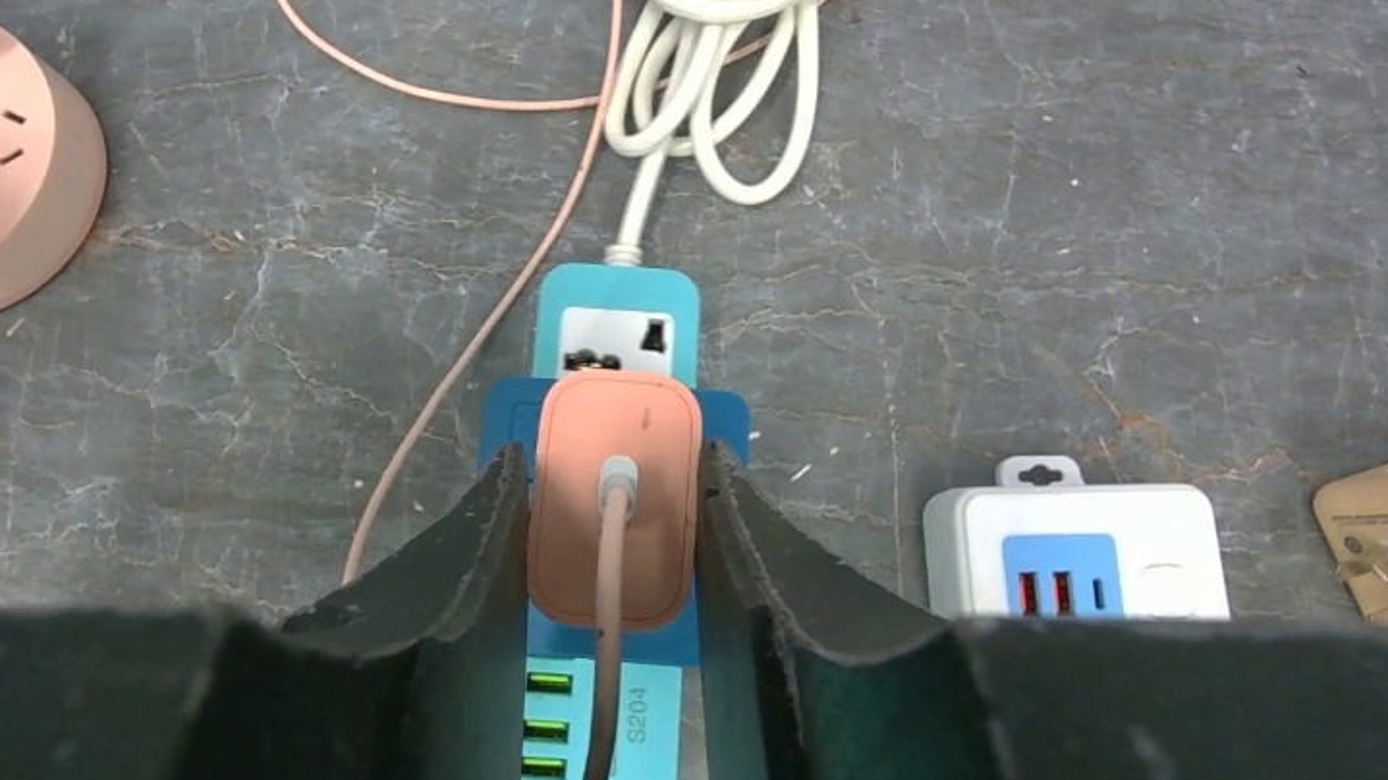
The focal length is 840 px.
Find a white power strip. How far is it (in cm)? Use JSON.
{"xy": [1047, 545], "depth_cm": 23.9}
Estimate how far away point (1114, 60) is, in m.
0.310
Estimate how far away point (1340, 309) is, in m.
0.290
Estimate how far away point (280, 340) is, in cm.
27.7
